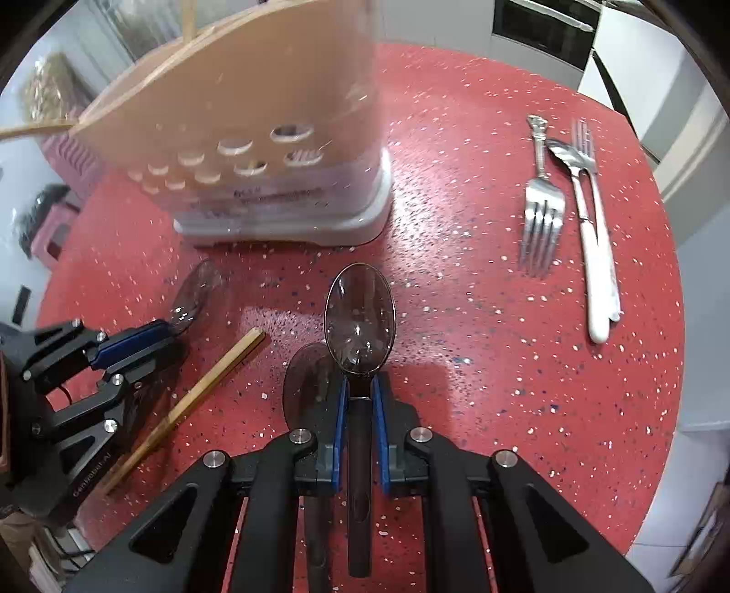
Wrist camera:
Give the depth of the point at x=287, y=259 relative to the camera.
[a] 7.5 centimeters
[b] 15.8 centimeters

[b] 15.8 centimeters

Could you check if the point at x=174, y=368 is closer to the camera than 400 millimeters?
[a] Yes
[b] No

[a] Yes

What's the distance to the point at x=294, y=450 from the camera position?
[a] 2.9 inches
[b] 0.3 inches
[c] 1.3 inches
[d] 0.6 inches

[a] 2.9 inches

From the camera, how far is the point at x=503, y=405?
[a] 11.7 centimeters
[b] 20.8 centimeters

[a] 11.7 centimeters

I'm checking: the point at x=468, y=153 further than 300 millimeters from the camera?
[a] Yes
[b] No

[b] No

